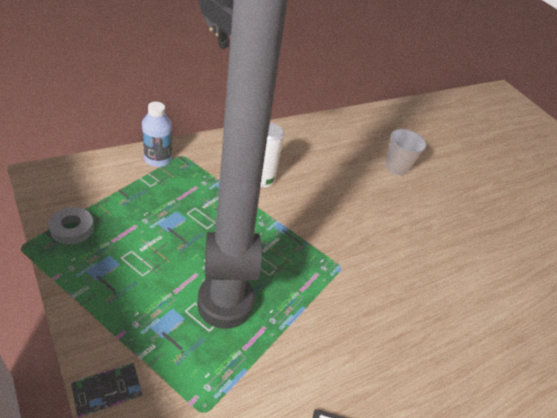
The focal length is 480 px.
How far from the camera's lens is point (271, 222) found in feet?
3.142

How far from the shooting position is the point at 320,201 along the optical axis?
1023 mm

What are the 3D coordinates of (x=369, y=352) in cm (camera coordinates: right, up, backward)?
(15.1, -23.9, -78.7)

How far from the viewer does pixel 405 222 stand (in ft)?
3.341

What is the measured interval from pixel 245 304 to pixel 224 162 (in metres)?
0.274

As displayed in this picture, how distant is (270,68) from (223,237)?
24.4 centimetres

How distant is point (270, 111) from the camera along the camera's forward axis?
56.7cm

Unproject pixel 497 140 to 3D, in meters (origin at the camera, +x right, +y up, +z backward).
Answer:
(0.604, 0.190, -1.307)

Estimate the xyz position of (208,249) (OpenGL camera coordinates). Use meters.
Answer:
(-0.098, -0.056, -0.675)

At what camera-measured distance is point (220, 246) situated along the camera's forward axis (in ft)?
2.218

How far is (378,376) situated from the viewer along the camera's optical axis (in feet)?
2.494

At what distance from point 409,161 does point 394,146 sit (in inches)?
2.05

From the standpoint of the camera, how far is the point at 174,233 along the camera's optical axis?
89.9 centimetres

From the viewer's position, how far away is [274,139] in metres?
0.930

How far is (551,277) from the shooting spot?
0.976 metres
